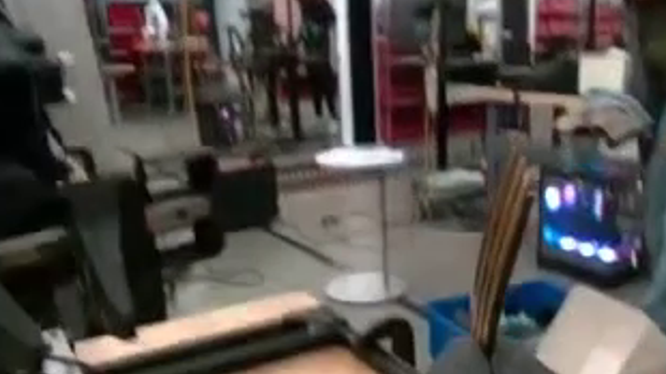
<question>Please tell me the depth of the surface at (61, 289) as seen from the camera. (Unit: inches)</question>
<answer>Roughly 12.5 in.</answer>
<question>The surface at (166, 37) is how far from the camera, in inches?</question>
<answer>I'd say 204.1 in.</answer>
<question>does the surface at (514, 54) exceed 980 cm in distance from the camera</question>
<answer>No.</answer>
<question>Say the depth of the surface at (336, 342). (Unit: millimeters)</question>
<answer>822 mm.</answer>
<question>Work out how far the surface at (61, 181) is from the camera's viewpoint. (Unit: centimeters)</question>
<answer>Roughly 31.4 cm.</answer>
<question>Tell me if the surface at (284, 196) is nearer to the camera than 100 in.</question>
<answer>No.</answer>
